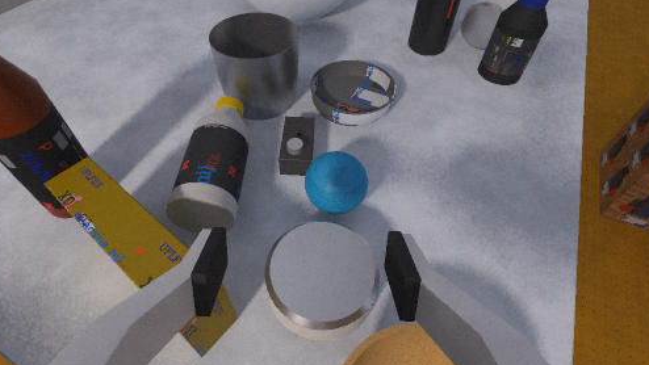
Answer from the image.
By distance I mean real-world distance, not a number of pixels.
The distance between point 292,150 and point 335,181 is 70 millimetres.
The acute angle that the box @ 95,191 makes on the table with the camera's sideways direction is 38°.
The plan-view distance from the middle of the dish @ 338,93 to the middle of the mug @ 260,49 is 110 millimetres.
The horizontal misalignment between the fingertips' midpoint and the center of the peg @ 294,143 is 164 millimetres.
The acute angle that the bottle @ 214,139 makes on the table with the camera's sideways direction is 90°.
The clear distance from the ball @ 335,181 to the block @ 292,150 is 10 millimetres.
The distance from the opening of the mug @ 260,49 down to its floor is 79 millimetres.
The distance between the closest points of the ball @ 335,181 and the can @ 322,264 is 14 millimetres.
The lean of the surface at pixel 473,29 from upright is 0°.
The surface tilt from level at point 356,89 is 0°.
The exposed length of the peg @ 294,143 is 8 millimetres.
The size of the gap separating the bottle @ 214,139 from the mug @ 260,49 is 9 millimetres.
